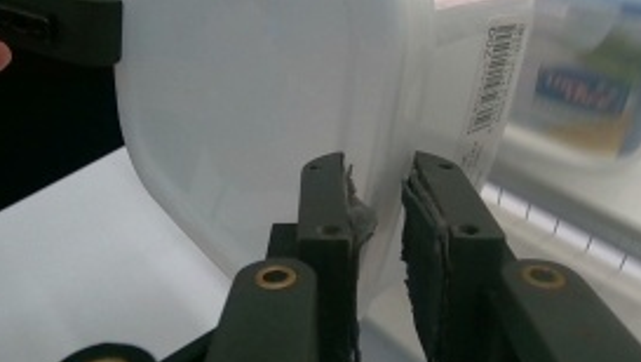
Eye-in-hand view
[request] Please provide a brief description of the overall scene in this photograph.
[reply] A black two-jawed gripper is positioned in front of a large, translucent whitish plastic object. A label with a barcode is visible towards the upper right, and a blurry item with a blue label appears in the background. A white surface and a very dark area occupy the left side of the view.
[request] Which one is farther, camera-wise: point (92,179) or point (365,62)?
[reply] Point (92,179)
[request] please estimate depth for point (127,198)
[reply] 0.518 meters
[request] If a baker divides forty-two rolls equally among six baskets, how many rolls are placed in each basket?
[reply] Each basket receives seven rolls.
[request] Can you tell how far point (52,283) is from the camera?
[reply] 0.448 meters
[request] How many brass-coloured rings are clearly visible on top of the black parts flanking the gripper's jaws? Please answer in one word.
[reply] Two
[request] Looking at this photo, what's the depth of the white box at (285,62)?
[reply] 0.115 meters
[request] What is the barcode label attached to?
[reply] A translucent plastic object
